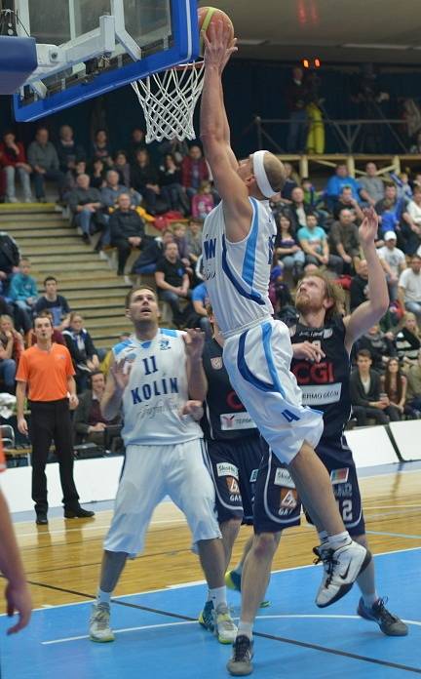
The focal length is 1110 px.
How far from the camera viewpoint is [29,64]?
5.30m

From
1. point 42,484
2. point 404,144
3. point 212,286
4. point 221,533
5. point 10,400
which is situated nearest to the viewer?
point 212,286

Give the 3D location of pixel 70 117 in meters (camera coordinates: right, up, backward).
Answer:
(-3.22, 5.10, -25.47)

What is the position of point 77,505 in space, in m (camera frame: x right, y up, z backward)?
(-1.45, -1.81, -12.06)

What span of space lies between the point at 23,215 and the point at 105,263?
6.77 feet

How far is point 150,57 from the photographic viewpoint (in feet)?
24.1

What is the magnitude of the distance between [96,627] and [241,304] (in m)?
2.26

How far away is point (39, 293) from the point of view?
19.1 metres

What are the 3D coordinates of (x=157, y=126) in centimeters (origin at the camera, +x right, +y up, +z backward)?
(-38, 152, -789)

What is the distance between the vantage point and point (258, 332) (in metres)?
5.80

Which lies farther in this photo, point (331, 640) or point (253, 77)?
point (253, 77)

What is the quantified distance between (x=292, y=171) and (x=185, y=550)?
1690 cm

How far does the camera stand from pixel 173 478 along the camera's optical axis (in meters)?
6.79

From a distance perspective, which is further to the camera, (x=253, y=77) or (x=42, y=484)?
(x=253, y=77)

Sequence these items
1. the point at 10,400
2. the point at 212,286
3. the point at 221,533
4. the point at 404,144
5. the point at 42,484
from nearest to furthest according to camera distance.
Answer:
the point at 212,286
the point at 221,533
the point at 42,484
the point at 10,400
the point at 404,144

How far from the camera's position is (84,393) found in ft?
49.0

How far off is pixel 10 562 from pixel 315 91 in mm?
24861

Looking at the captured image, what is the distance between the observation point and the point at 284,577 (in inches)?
330

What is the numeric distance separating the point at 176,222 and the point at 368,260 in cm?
1497

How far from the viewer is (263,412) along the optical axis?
5.75m

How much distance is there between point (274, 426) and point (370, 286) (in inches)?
47.5

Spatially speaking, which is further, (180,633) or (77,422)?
(77,422)

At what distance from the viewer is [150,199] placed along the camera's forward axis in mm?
22391
